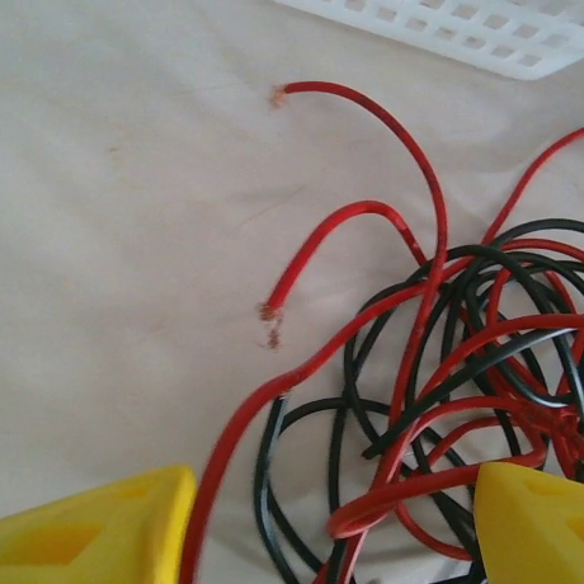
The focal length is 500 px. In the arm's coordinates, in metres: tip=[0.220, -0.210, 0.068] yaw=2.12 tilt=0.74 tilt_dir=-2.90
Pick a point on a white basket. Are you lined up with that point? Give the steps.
White basket: pixel (518, 38)
Where the gripper would land if it went straight down: (289, 470)
Error right in the picture ~ 0.068 m
Error up in the picture ~ 0.133 m
Picture right, in the arm's axes = (cos(yaw), sin(yaw)) = (cos(2.12), sin(2.12)) = (-0.522, 0.853)
Picture up, in the arm's axes = (-sin(yaw), cos(yaw)) = (-0.853, -0.522)
Move = error right * picture right + error up * picture up = 0.068 * (-0.522, 0.853) + 0.133 * (-0.853, -0.522) = (-0.149, -0.011) m
New position = tip + move = (0.220, -0.210) + (-0.149, -0.011) = (0.071, -0.221) m
Length of the move = sqrt((-0.149)**2 + (-0.011)**2) = 0.149 m
Lined up (within 0.02 m)? 0.149 >= 0.02, so no
